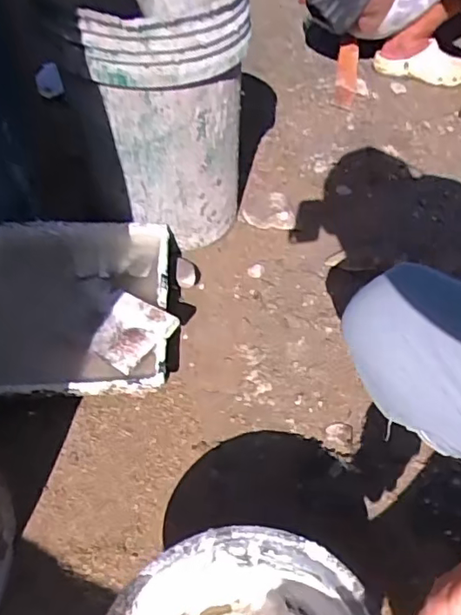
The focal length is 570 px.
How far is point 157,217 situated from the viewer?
1013 millimetres

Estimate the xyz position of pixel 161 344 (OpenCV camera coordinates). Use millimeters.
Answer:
(-98, 55, 840)

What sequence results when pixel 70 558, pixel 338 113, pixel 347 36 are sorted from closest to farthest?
pixel 70 558, pixel 338 113, pixel 347 36

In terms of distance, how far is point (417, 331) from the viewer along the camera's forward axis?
45.0 centimetres

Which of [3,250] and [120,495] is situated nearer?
[120,495]

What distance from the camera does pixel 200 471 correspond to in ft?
2.519

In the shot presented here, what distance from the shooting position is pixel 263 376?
2.862 ft

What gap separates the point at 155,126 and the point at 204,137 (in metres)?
0.081

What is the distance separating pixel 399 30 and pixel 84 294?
1227 mm

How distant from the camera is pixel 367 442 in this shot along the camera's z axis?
776 millimetres

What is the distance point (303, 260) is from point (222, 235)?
0.158 meters

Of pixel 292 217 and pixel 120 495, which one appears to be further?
pixel 292 217

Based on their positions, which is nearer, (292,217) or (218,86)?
(218,86)

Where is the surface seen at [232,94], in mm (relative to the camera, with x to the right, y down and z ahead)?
(8, -315, 924)

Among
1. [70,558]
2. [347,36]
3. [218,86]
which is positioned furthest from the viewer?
[347,36]

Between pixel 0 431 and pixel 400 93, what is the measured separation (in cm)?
134.4

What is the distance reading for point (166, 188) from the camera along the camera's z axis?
972 mm

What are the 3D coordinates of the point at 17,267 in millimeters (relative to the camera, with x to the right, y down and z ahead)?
(-334, -57, 970)

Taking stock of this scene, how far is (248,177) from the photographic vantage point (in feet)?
4.180

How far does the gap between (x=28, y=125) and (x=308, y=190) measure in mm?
526

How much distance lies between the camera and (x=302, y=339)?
914mm

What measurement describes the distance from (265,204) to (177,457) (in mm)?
560

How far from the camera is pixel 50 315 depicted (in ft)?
3.006
